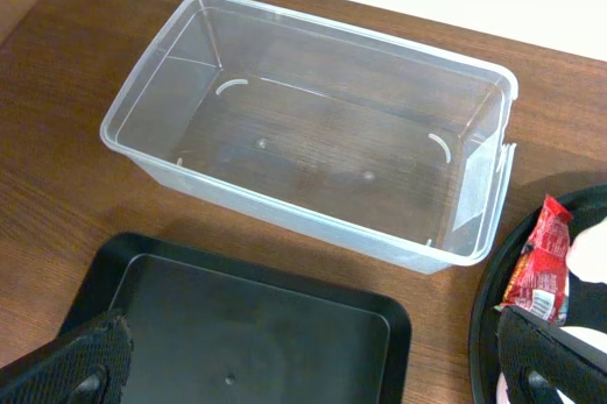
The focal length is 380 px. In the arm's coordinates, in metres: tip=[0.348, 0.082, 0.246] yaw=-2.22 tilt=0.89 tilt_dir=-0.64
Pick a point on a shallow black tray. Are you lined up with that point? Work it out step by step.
Shallow black tray: pixel (254, 334)
Where the gripper would land if it went straight down: (315, 357)
Offset right in the picture ≈ -0.053 m
Offset up in the picture ≈ 0.017 m
Picture right, in the arm's axes = (cos(yaw), sin(yaw)) = (cos(-2.22), sin(-2.22)) = (-0.605, -0.797)
Picture up, in the arm's axes = (-sin(yaw), cos(yaw)) = (0.797, -0.605)
Move = offset right × picture right + offset up × picture up = -0.053 × (-0.605, -0.797) + 0.017 × (0.797, -0.605) = (0.046, 0.032) m
Goal = tip + move = (0.348, 0.082) + (0.046, 0.032) = (0.394, 0.114) m
Length of the move = √(0.046² + 0.032²) = 0.056 m
Lined up (within 0.02 m)? 0.056 ≥ 0.02, so no
